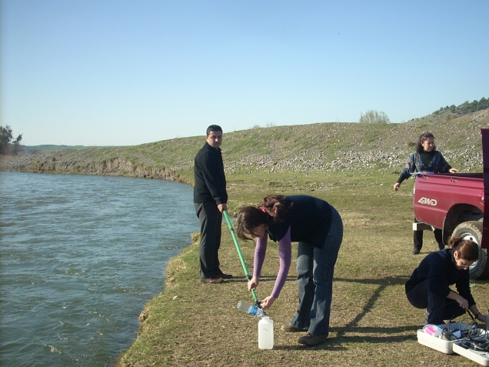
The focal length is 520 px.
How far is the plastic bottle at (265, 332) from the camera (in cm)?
485.2
